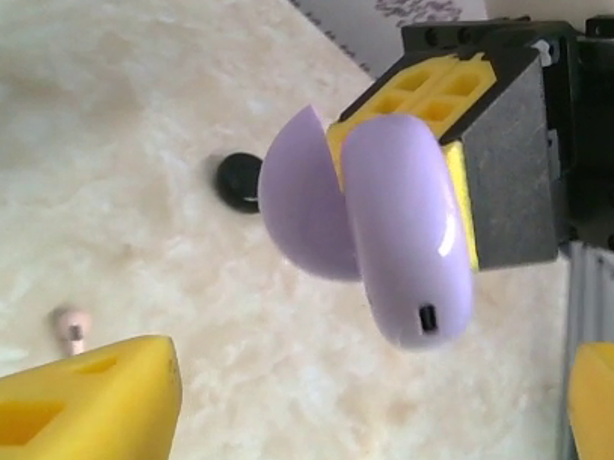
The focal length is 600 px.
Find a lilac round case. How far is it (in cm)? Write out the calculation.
Location: (406, 223)
Endpoints: (381, 116), (434, 345)
Size in the image = sqrt((434 - 381)^2 + (345 - 116)^2) = 235 px
Physical size: about 4.4 cm
Distance from the camera = focal length * physical size / size in the image = 600 * 4.4 / 235 = 11.2 cm
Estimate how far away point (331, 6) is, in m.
0.731
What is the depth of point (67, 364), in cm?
7.9
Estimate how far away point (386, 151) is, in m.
0.110
